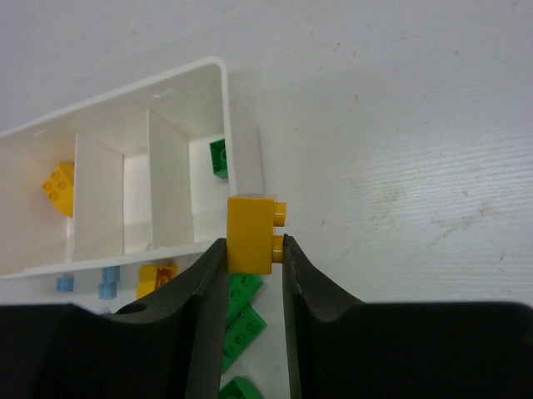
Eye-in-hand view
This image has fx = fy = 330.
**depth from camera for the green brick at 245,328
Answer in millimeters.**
Around 282 millimeters.

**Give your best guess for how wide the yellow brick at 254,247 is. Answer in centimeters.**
Around 2.0 centimeters.

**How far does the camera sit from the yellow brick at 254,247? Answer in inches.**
Around 5.5 inches.

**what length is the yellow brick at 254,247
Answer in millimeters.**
Around 33 millimeters.

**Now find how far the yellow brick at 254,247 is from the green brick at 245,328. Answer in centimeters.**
Around 16.9 centimeters.

